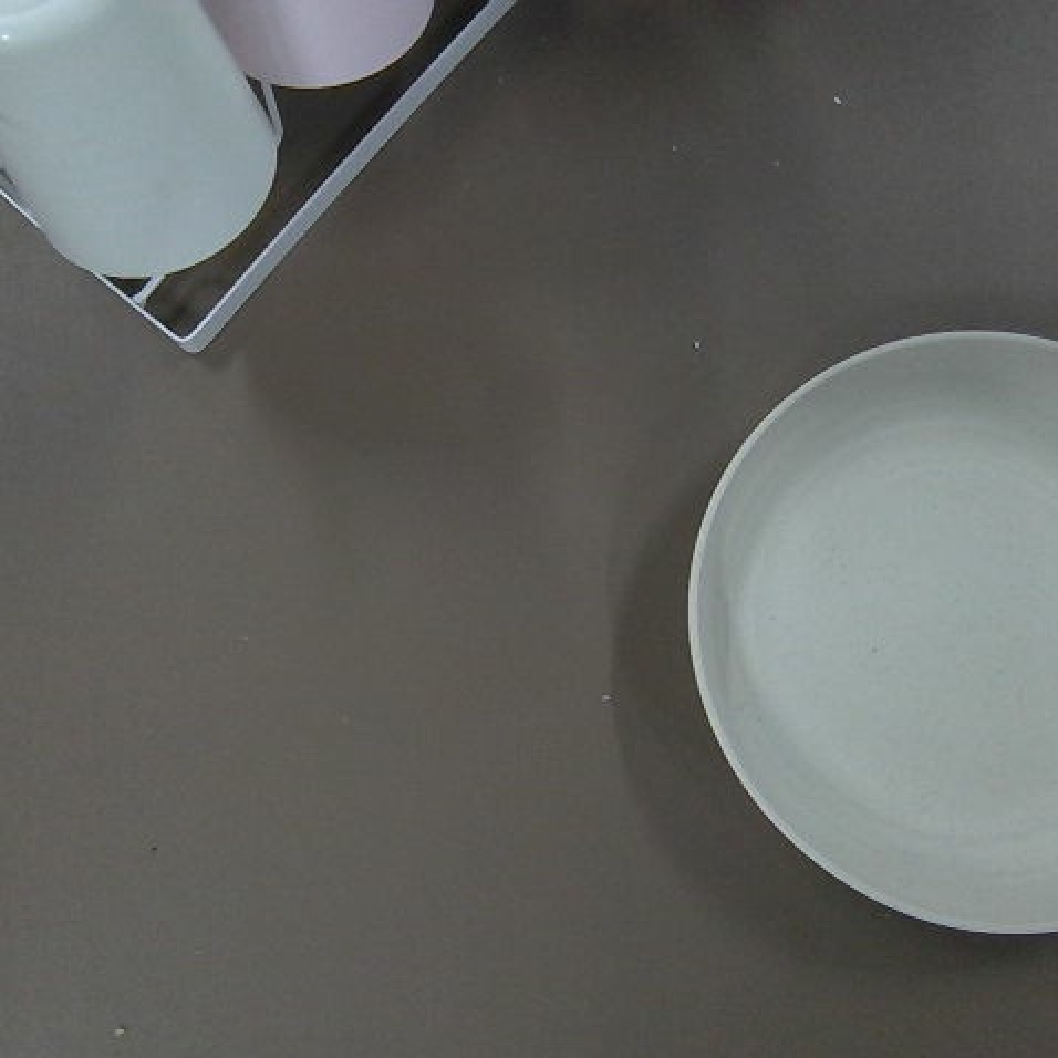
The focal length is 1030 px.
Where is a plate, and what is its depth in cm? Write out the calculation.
Position in the image: (930, 596)
Edge pixels: (928, 337), (928, 919)
Apparent size = 919 - 337 = 582 px
True size ≈ 19.4 cm
Distance = focal length * true size / apparent size = 1030 * 19.4 / 582 = 34.3 cm
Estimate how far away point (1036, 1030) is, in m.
0.345
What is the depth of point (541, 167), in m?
0.392
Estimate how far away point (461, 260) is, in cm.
38.9
